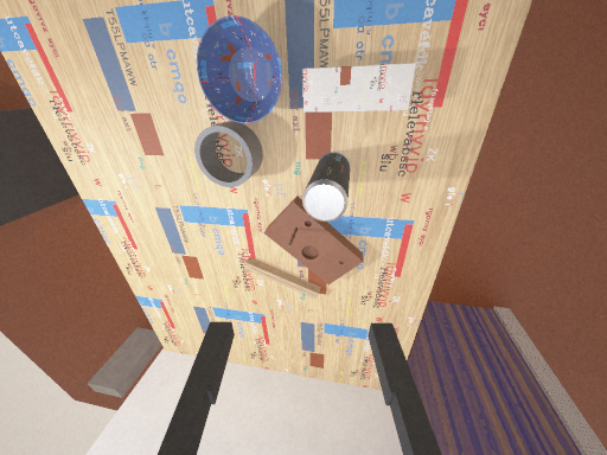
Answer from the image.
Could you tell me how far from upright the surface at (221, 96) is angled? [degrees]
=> 30
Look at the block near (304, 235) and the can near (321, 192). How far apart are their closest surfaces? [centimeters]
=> 5.4
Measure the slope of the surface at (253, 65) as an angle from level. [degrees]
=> 0
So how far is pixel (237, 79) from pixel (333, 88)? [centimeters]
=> 14.4
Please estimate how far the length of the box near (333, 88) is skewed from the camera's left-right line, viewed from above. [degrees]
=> 2
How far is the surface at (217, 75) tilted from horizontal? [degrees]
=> 57
